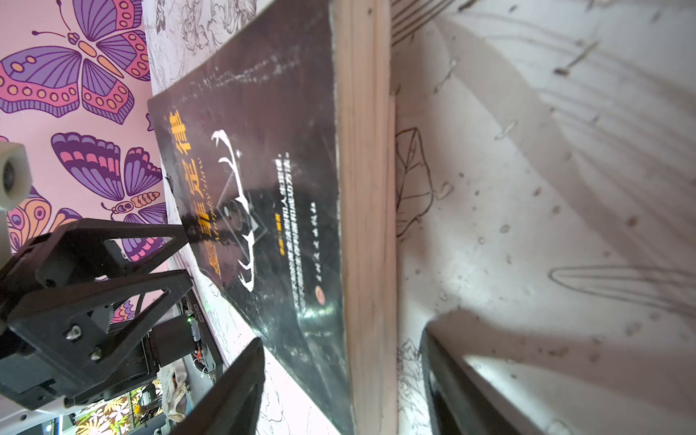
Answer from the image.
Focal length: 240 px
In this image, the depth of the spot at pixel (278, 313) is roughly 11.6 centimeters.
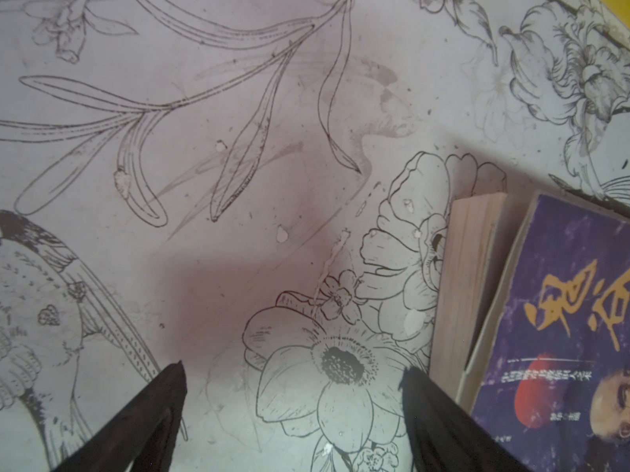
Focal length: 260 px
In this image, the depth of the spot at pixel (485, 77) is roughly 15.2 centimeters.
